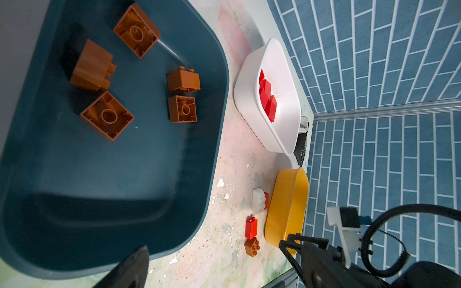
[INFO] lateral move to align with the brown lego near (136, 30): left by 9.1 cm
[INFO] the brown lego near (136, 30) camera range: 17.3 cm
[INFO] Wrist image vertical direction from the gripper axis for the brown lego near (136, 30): up
